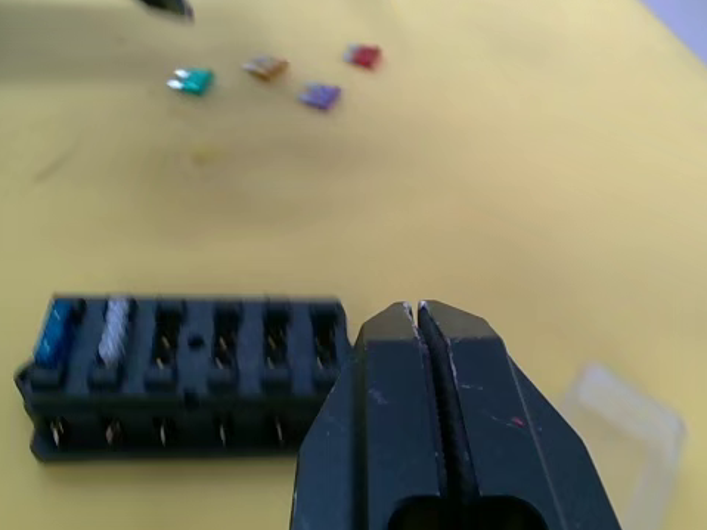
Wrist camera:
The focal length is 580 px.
Input: What distance is the surface at (101, 412) from the camera at? Answer in meters. Just the number.
Output: 0.164
Input: In terms of distance from the camera, does the surface at (319, 65) exceed the surface at (495, 474)? (yes/no)
Output: Yes
Input: Which is nearer in depth, the surface at (371, 68) or the surface at (486, 446)?
Output: surface at (486, 446)
Input: depth of the surface at (248, 62)
Answer in meters. Just the number.
Output: 0.314
